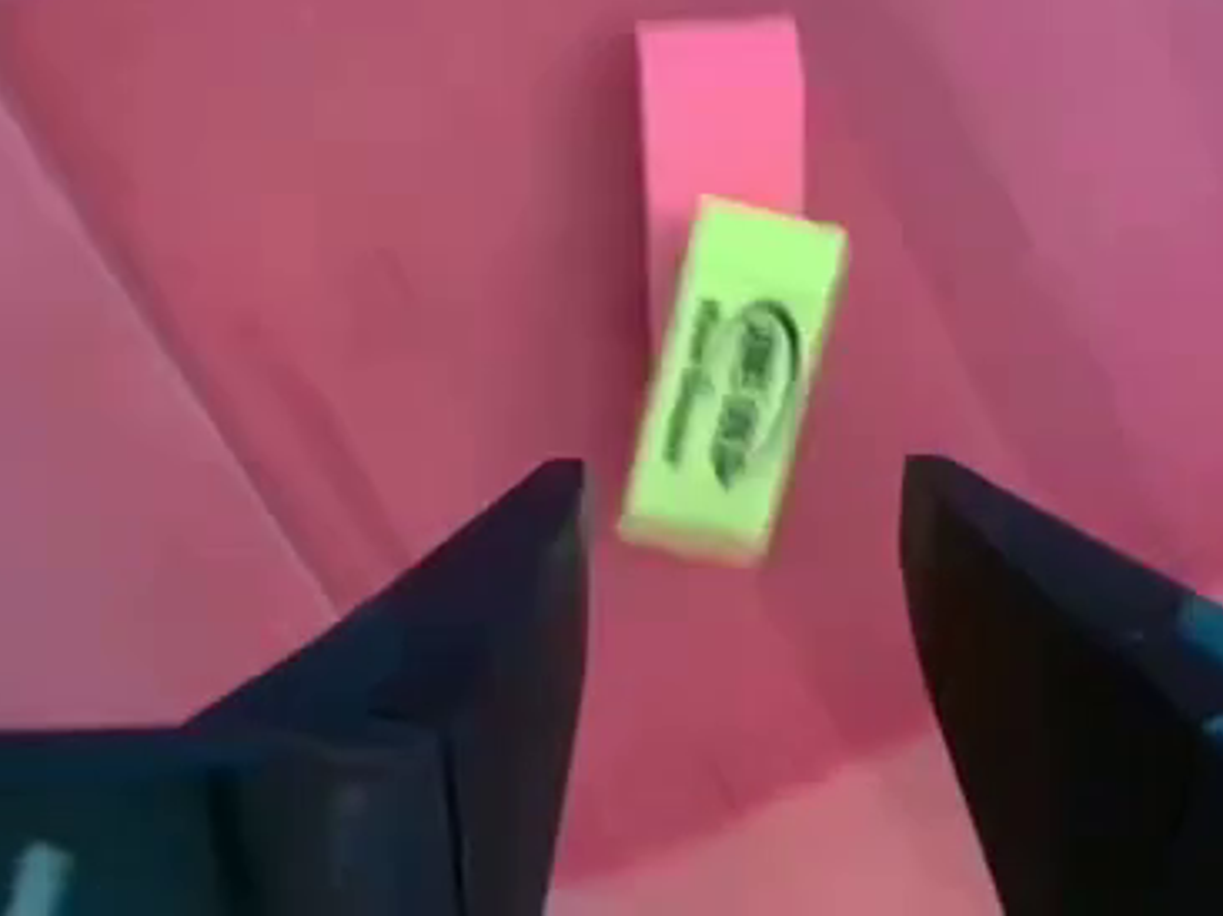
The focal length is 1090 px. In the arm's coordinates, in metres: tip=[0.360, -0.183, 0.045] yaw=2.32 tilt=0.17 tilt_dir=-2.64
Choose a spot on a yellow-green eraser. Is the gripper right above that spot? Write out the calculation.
Yellow-green eraser: at (736, 382)
Spot straight below the gripper: (722, 411)
Error right in the image ≈ 0.002 m
Error up in the image ≈ 0.004 m
Image right, in the arm's axes = (cos(yaw), sin(yaw)) = (cos(2.32), sin(2.32)) = (-0.681, 0.732)
Image up, in the arm's axes = (-sin(yaw), cos(yaw)) = (-0.732, -0.681)
Move = error right × image right + error up × image up = 0.002 × (-0.681, 0.732) + 0.004 × (-0.732, -0.681) = (-0.004, -0.001) m
Goal = tip + move = (0.360, -0.183) + (-0.004, -0.001) = (0.356, -0.184) m
Length of the move = √((-0.004)² + (-0.001)²) = 0.004 m
Lined up (within 0.02 m)? 0.004 < 0.02, so yes
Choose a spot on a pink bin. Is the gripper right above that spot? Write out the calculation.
Pink bin: at (235, 215)
Spot straight below the gripper: (722, 411)
Error right in the image ≈ -0.067 m
Error up in the image ≈ 0.024 m
Image right, in the arm's axes = (cos(yaw), sin(yaw)) = (cos(2.32), sin(2.32)) = (-0.681, 0.732)
Image up, in the arm's axes = (-sin(yaw), cos(yaw)) = (-0.732, -0.681)
Move = error right × image right + error up × image up = -0.067 × (-0.681, 0.732) + 0.024 × (-0.732, -0.681) = (0.028, -0.065) m
Goal = tip + move = (0.360, -0.183) + (0.028, -0.065) = (0.388, -0.248) m
Length of the move = √(0.028² + (-0.065)²) = 0.071 m
Lined up (within 0.02 m)? 0.071 ≥ 0.02, so no
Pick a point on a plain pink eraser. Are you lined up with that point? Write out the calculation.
Plain pink eraser: at (720, 111)
Spot straight below the gripper: (722, 411)
Error right in the image ≈ 0.001 m
Error up in the image ≈ 0.038 m
Image right, in the arm's axes = (cos(yaw), sin(yaw)) = (cos(2.32), sin(2.32)) = (-0.681, 0.732)
Image up, in the arm's axes = (-sin(yaw), cos(yaw)) = (-0.732, -0.681)
Move = error right × image right + error up × image up = 0.001 × (-0.681, 0.732) + 0.038 × (-0.732, -0.681) = (-0.028, -0.025) m
Goal = tip + move = (0.360, -0.183) + (-0.028, -0.025) = (0.332, -0.208) m
Length of the move = √((-0.028)² + (-0.025)²) = 0.038 m
Lined up (within 0.02 m)? 0.038 ≥ 0.02, so no
